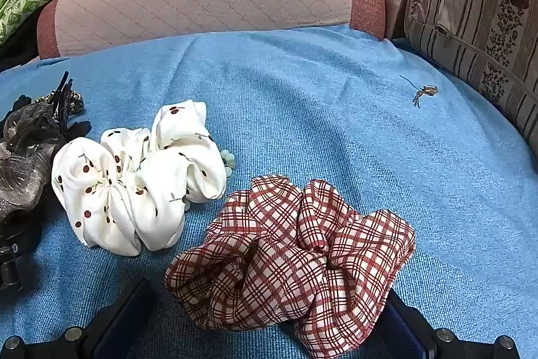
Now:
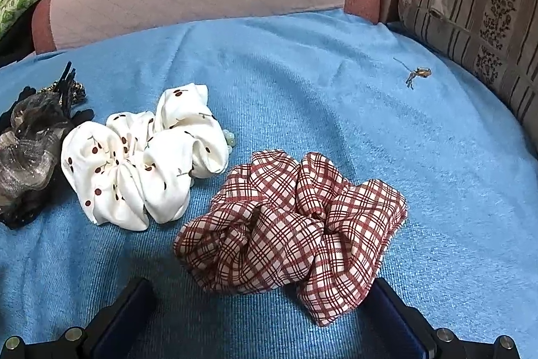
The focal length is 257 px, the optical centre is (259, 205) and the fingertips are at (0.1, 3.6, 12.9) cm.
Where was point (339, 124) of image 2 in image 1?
[345, 146]
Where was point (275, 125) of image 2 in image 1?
[278, 146]
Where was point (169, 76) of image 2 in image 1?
[170, 89]
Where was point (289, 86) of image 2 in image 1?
[293, 104]
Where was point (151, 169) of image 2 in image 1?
[142, 193]
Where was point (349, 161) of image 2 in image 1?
[355, 187]
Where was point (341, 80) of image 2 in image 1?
[347, 98]
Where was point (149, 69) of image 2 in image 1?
[149, 81]
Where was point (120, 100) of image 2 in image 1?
[119, 111]
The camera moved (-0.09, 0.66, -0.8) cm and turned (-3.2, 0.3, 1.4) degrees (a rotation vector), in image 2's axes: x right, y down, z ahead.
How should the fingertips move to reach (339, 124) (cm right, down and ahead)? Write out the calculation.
Same point in image 1: (345, 146)
Lens distortion: small
With the camera's turn undone = (345, 146) rotated by (3.2, -0.3, -1.4) degrees = (343, 129)
Parallax in y = 129 − 124 = 5 px, too small to triangulate
Depth by eye ≈ 17.0 cm
Right of the camera ≈ 5.7 cm
Down from the camera ≈ -5.7 cm
From the fingertips = (right, down, depth) − fingertips = (5.7, -5.7, 17.0) − (0.1, 3.6, 12.9) = (5.6, -9.3, 4.1) cm
Would closing now pinch that exact spot? no
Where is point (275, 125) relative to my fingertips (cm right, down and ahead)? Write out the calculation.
Same point in image 1: (278, 146)
Lens distortion: small
With the camera's turn undone = (278, 146) rotated by (3.2, -0.3, -1.4) degrees = (275, 130)
Parallax in y = 130 − 125 = 5 px, too small to triangulate
Depth by eye ≈ 17.1 cm
Right of the camera ≈ 1.1 cm
Down from the camera ≈ -5.5 cm
From the fingertips = (right, down, depth) − fingertips = (1.1, -5.5, 17.1) − (0.1, 3.6, 12.9) = (1.0, -9.1, 4.2) cm
Would closing now pinch that exact spot? no
